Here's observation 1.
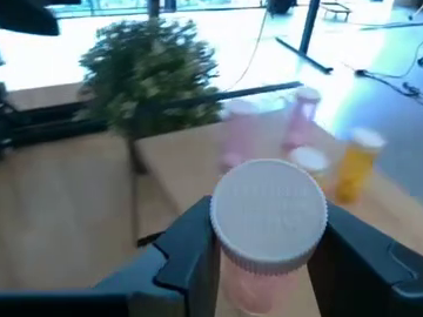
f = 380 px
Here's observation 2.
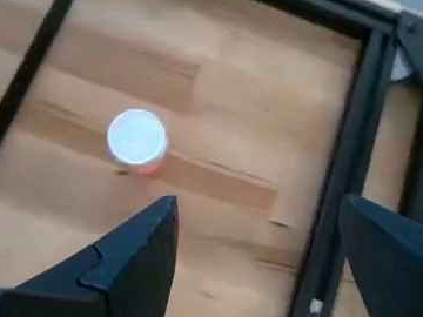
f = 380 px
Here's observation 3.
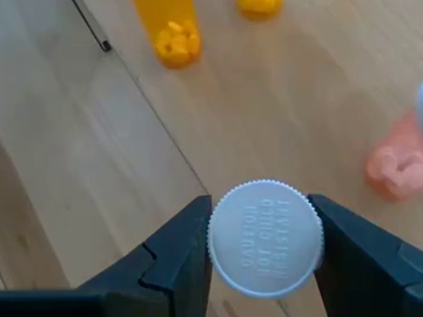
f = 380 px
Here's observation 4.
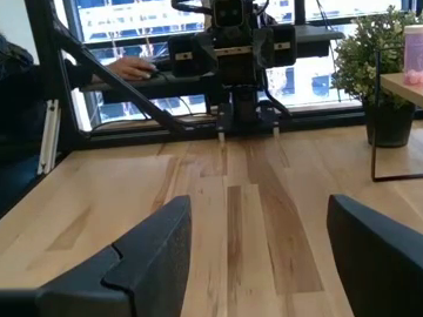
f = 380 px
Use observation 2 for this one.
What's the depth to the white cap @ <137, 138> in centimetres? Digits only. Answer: 18
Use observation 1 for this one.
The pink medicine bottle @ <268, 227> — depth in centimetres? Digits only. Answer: 8
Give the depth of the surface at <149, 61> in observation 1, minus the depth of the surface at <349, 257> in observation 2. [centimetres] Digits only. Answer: 33
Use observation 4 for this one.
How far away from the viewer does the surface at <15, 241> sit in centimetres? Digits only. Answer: 48
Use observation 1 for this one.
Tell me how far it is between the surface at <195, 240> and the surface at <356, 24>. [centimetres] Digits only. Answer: 467
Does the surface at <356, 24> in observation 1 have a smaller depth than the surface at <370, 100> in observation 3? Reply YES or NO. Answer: NO
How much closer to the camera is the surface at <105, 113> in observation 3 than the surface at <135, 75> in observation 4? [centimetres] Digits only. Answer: 75
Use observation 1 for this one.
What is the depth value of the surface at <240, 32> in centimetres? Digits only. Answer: 356
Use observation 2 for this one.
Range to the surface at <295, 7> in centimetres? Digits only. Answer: 27
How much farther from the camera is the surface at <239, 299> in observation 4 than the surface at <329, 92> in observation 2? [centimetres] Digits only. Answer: 8
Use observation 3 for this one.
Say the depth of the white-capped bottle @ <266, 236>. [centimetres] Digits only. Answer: 9
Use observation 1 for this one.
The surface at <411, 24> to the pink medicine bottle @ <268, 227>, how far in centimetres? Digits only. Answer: 527
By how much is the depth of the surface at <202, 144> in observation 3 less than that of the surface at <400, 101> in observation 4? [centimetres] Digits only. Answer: 40
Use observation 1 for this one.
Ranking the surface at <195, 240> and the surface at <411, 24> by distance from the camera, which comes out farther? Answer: surface at <411, 24>
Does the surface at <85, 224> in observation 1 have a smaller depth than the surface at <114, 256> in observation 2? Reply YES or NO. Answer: NO
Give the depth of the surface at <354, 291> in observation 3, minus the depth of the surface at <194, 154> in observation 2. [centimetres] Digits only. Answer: -17
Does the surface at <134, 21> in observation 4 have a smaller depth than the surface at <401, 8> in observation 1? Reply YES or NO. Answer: YES
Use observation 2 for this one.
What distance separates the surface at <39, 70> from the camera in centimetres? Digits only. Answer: 24
